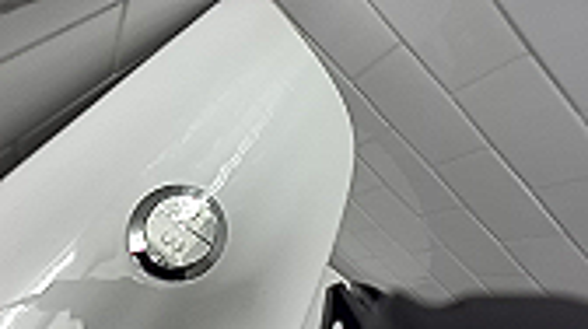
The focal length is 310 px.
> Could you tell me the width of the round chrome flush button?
The round chrome flush button is roughly 5.5 centimetres across.
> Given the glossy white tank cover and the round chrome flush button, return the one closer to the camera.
Looking at the glossy white tank cover and the round chrome flush button, what sits nearer the lens is the round chrome flush button.
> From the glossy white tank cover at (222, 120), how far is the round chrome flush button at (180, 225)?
The 3D distance between the glossy white tank cover at (222, 120) and the round chrome flush button at (180, 225) comes to 8.0 centimetres.
